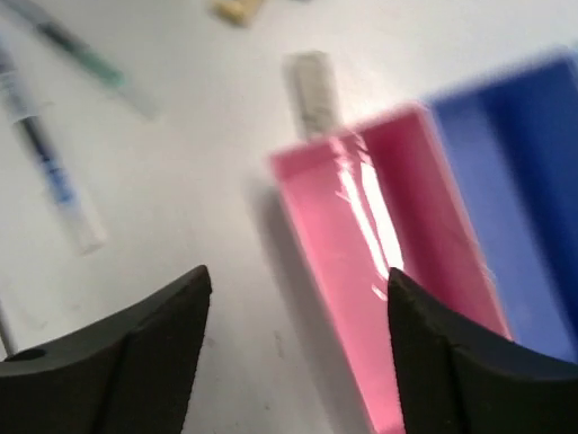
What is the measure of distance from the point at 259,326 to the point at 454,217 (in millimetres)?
128

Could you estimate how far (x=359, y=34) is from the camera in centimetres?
27.0

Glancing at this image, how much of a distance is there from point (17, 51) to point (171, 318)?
0.244 meters

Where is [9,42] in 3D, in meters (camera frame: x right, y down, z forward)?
(-0.167, -0.105, 0.275)

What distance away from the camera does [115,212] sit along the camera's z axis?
0.873 ft

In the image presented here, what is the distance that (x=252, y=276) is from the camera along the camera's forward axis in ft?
0.856

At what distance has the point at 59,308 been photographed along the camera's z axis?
0.862 feet

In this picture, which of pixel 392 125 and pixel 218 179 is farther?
pixel 218 179

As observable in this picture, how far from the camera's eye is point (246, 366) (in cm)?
25.7

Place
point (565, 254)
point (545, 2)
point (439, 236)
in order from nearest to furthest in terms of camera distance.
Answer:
point (439, 236)
point (565, 254)
point (545, 2)

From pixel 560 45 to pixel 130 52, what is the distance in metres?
0.265

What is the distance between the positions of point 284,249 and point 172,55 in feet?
0.442

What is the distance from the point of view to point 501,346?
8.3cm

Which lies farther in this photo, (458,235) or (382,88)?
(382,88)

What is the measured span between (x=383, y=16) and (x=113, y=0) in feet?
0.541

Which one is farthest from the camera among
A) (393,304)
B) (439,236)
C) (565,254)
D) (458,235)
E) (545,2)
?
(545,2)

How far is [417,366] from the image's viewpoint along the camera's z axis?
4.16 inches

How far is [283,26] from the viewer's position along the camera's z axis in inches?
10.69

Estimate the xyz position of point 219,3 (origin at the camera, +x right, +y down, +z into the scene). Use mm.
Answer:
(-40, -124, 261)

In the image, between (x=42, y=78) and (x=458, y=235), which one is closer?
(x=458, y=235)

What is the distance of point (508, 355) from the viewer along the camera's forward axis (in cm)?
7.7

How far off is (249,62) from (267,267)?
124 mm

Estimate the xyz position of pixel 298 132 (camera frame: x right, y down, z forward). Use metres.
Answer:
(0.006, -0.051, 0.266)
